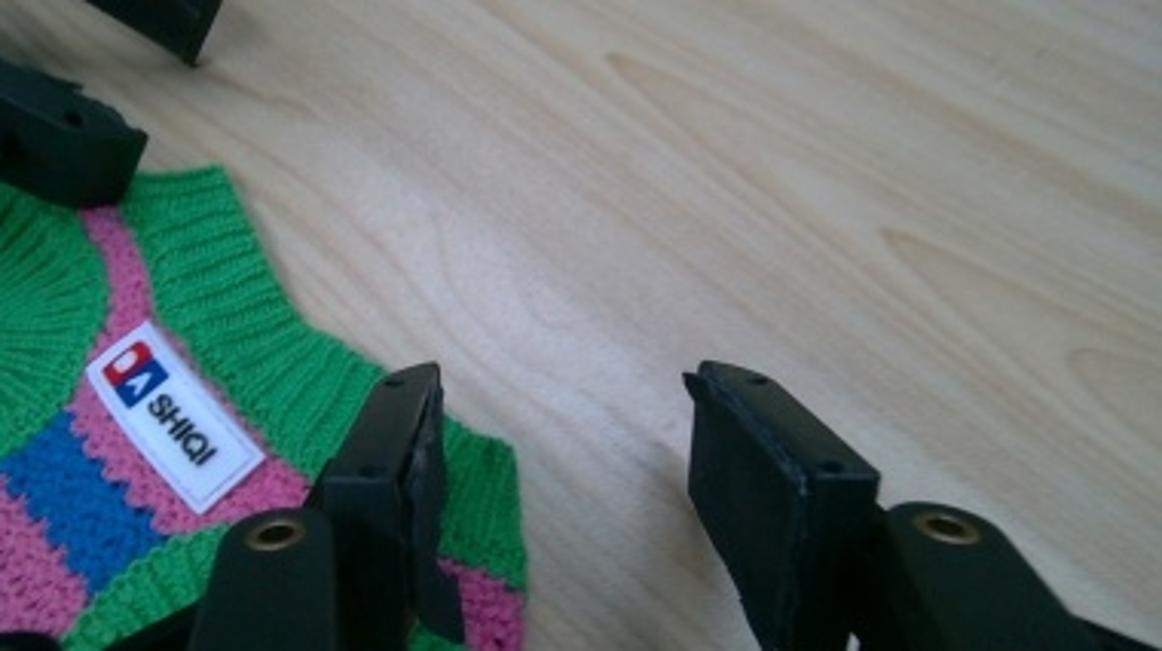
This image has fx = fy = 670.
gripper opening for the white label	0.6 in
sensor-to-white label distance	4.6 in
